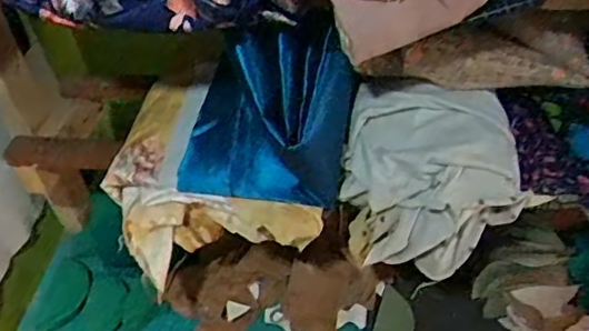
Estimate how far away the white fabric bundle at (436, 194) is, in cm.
68.7
